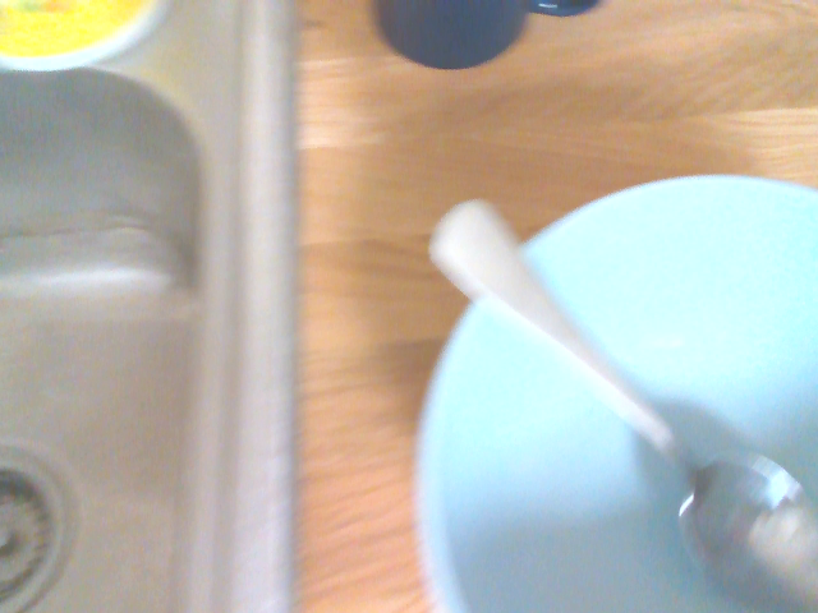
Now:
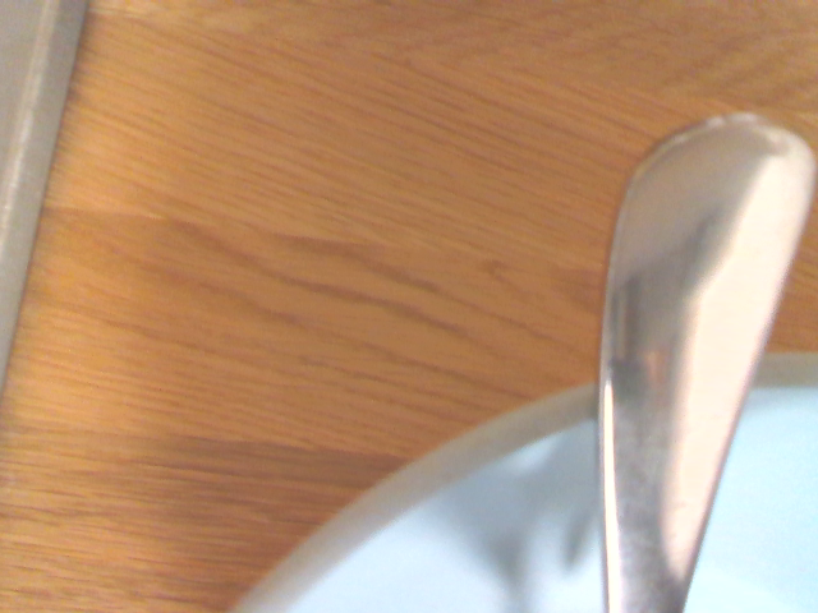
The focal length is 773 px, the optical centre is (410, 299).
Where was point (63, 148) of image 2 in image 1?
[301, 216]
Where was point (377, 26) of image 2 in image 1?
[444, 126]
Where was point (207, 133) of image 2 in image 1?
[370, 195]
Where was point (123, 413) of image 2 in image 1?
[357, 337]
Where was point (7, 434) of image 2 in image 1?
[303, 356]
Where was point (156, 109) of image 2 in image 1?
[342, 188]
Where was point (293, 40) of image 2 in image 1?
[403, 142]
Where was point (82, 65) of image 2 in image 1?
[302, 175]
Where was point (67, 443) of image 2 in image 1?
[333, 356]
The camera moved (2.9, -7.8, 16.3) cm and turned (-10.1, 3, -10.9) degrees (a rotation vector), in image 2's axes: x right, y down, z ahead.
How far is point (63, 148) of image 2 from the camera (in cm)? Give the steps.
Match in image 1: (301, 216)
Lens distortion: small
Corrected for the turn = (301, 216) rotated by (10.1, -3, 10.9) degrees = (286, 49)
Shift in x = 286 - 63 = 223 px
Pixels from centre = 286 - 410 = -124 px
Depth = (focal length · move right - pixels from centre · move ahead) / shift = (773 · 2.9 - (-124) · 16.3) / 223 = (2241.7 - (-2021.2)) / 223 = 4262.9 / 223 = 19.1 cm
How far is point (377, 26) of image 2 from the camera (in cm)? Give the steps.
Match in image 1: (444, 126)
Lens distortion: small
Corrected for the turn = (444, 126) rotated by (10.1, -3, 10.9) degrees = (452, -17)
Shift in x = 452 - 377 = 75 px
Pixels from centre = 452 - 410 = 42 px
Depth = (focal length · move right - pixels from centre · move ahead) / shift = (773 · 2.9 - 42 · 16.3) / 75 = (2241.7 - 684.6) / 75 = 1557.1 / 75 = 20.8 cm
